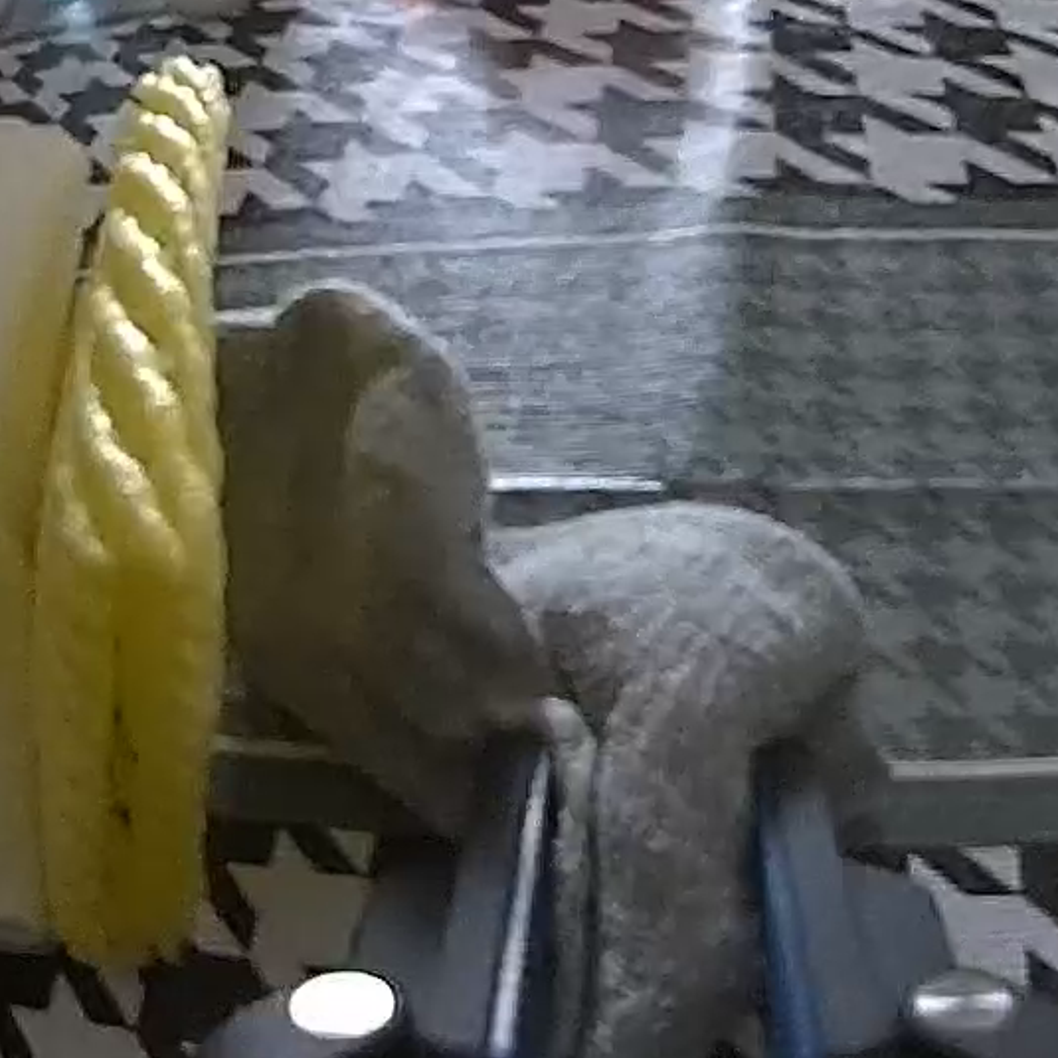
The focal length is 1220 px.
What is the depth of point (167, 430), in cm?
10.0
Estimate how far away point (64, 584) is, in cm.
9.3
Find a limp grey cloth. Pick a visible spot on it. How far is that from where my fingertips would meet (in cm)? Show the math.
Where the fingertips would meet: pixel (657, 800), depth ≈ 12.9 cm
Limp grey cloth: pixel (671, 639), depth ≈ 11.8 cm
Forward = object depth − fingertip depth = 11.8 − 12.9 = -1.1 cm
Right of the fingertips ≈ 0.1 cm
Down from the fingertips ≈ -1.9 cm
Straight-line distance = √(forward² + right² + down²) = √((-1.1)² + 0.1² + (-1.9)²) = 2.2 cm
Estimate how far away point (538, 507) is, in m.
0.17
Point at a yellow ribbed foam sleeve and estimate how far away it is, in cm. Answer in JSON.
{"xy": [133, 550], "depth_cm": 9.2}
